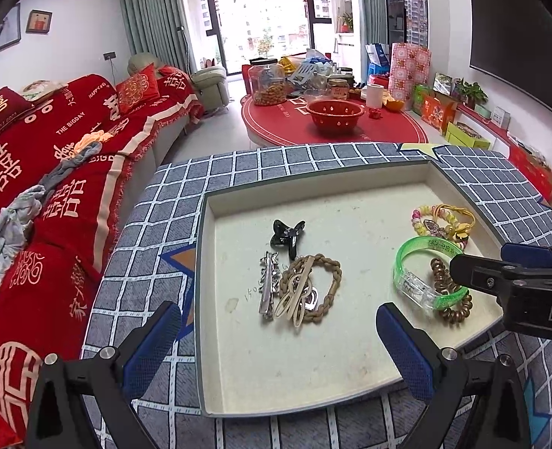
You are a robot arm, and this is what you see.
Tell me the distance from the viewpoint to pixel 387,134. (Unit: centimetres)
Somewhere near 64.7 centimetres.
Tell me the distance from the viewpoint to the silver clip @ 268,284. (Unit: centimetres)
Somewhere near 18.4 centimetres.
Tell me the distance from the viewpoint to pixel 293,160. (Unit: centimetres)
Somewhere near 34.2 centimetres.
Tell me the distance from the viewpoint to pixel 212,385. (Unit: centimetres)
Somewhere near 12.4 centimetres.
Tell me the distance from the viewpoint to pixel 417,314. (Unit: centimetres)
Somewhere near 15.4 centimetres.
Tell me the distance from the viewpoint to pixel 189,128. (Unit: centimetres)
Somewhere near 202.4 centimetres.
